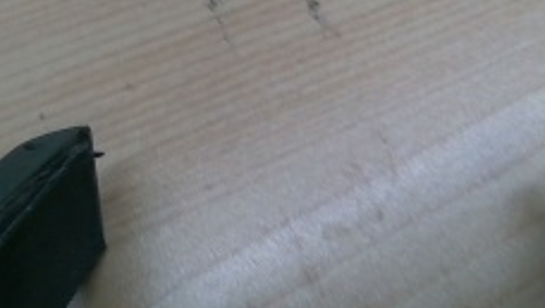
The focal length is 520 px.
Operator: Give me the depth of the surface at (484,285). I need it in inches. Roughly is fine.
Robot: 4
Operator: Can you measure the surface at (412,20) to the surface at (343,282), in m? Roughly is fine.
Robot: 0.06
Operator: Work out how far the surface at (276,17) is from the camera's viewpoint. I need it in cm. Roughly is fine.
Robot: 12
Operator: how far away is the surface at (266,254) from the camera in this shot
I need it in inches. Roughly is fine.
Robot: 4
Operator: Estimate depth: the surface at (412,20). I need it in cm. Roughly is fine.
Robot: 12
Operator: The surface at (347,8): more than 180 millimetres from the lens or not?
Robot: Nope
